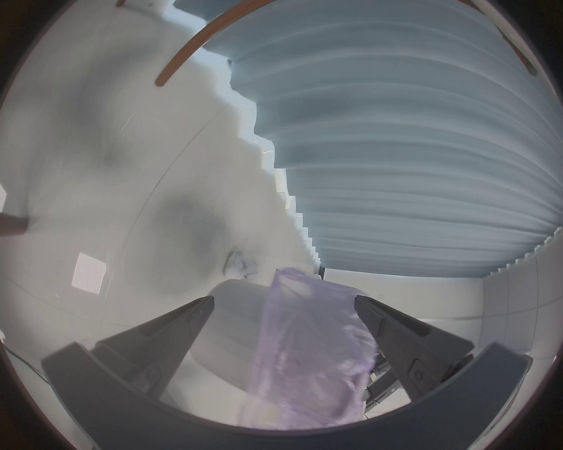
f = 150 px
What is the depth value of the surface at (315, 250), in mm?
1717mm or so.
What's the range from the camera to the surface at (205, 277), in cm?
About 44.6cm from the camera.
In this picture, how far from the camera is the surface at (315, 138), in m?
About 0.604m from the camera.
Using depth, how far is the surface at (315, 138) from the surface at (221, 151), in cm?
About 40.4cm, straight-line.
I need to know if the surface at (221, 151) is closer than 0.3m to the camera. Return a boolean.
False
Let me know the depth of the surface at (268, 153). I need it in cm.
Approximately 72.2cm.
